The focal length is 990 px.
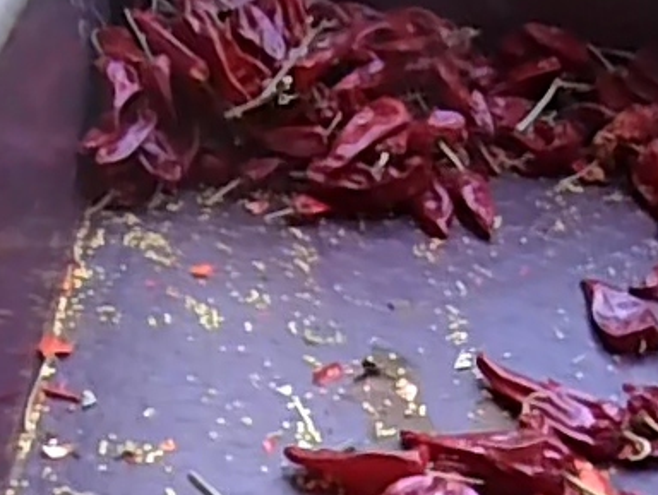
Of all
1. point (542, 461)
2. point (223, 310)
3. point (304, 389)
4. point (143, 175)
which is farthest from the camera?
point (143, 175)

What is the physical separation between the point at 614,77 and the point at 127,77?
425mm

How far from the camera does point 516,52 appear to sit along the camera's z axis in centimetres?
88.1

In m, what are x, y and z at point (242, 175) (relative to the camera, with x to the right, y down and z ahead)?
(-0.065, -0.054, 0.747)

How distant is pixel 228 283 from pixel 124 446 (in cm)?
16.0

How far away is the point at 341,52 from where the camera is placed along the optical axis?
760mm

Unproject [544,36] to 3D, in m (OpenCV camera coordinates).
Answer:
(0.190, -0.186, 0.886)

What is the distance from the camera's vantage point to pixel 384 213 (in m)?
0.74

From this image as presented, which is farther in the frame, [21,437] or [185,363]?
[185,363]

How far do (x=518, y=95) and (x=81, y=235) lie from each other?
40.8 centimetres

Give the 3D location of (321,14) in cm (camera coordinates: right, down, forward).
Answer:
(-0.6, -19.0, 82.0)

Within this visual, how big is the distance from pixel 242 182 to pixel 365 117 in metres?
0.11

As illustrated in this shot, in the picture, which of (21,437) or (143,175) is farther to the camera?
(143,175)

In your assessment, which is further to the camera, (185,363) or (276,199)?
(276,199)

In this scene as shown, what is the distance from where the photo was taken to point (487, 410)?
559mm

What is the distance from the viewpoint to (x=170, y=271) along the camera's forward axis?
67.0cm

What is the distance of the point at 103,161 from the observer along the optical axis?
69.5 centimetres

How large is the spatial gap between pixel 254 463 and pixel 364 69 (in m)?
0.37

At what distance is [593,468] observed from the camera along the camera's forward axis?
20.52 inches

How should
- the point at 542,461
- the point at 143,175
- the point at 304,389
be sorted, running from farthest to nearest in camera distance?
the point at 143,175 > the point at 304,389 > the point at 542,461

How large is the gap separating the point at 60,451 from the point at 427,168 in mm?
345

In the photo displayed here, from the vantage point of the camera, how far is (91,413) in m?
0.55

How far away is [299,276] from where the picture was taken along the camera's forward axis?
668 mm
